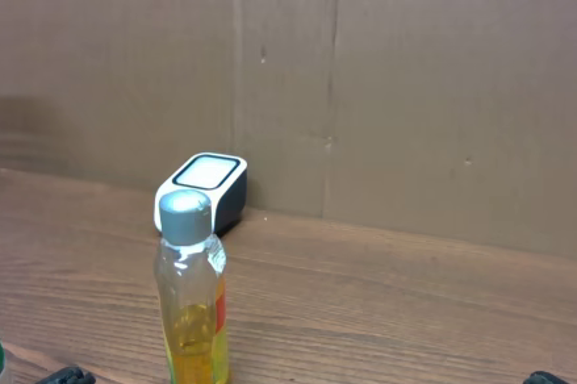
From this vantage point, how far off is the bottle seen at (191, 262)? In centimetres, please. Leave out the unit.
26.3
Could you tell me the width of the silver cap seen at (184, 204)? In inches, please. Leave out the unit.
1.1
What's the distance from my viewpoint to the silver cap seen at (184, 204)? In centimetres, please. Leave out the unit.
25.4
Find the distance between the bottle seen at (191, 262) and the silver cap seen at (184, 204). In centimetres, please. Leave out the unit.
3.6
